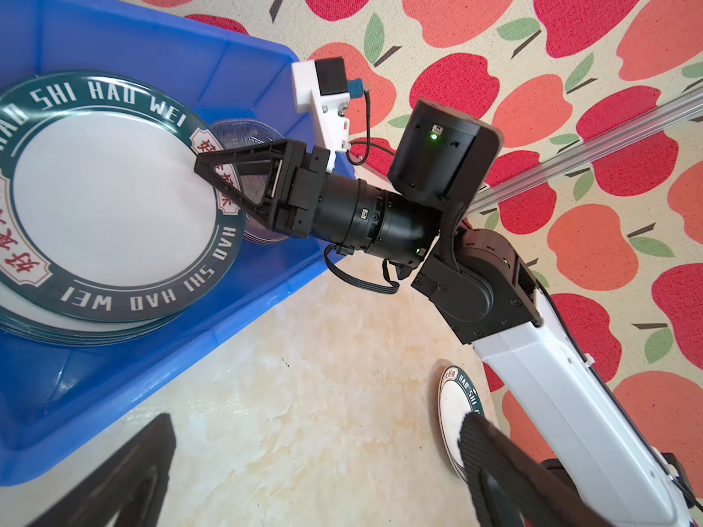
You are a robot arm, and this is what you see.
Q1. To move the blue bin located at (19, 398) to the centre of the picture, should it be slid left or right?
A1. right

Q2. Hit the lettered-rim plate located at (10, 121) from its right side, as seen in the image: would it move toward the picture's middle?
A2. no

